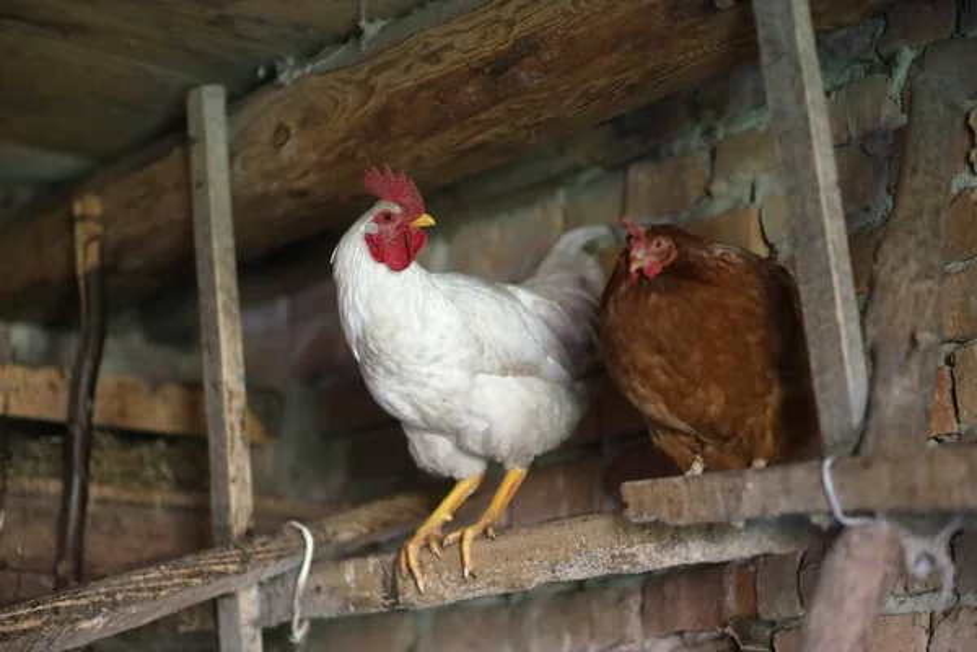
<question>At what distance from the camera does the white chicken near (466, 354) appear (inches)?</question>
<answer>Looks like 91.5 inches.</answer>
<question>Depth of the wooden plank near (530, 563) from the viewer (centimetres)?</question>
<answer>The camera is 220.4 centimetres from the wooden plank near (530, 563).</answer>
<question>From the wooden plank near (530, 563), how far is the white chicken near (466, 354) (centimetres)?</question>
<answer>28.6 centimetres</answer>
